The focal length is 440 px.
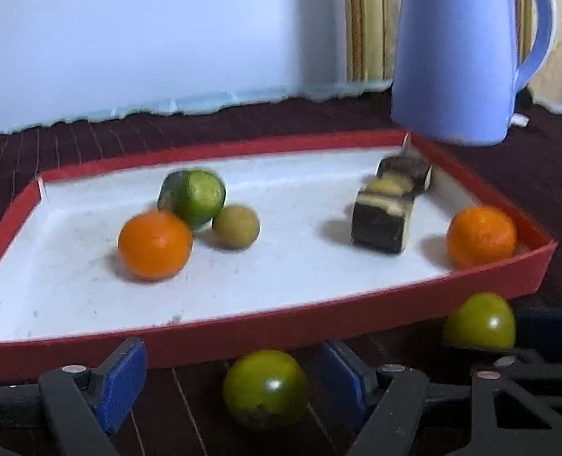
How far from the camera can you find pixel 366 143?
36.7cm

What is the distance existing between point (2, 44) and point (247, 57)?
53.6cm

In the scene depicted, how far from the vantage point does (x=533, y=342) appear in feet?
0.565

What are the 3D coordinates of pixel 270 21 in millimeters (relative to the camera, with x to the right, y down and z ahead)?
(-14, -419, 825)

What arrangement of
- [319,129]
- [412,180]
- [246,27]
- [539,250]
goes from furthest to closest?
[246,27] → [319,129] → [412,180] → [539,250]

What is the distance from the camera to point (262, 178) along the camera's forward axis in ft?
1.163

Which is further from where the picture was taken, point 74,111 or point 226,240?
point 74,111

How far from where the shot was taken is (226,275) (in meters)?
0.255

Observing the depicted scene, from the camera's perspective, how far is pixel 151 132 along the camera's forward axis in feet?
1.616

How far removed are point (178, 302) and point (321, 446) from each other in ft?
0.379

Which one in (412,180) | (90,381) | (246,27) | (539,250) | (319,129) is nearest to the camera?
(90,381)

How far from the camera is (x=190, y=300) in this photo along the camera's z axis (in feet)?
0.773

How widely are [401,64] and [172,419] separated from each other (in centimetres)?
45.7

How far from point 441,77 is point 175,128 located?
31.2 centimetres

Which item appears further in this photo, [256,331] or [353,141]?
[353,141]

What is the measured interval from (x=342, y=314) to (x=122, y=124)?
44.1 centimetres

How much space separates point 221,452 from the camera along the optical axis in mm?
156

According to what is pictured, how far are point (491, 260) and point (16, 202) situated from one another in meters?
0.311

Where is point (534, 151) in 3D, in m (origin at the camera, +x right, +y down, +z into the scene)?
(0.291, -0.087, 0.437)

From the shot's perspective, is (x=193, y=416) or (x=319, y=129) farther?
(x=319, y=129)

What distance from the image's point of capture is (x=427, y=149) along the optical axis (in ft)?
1.140

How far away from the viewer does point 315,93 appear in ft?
2.111

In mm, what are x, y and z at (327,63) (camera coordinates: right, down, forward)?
(103, -346, 883)
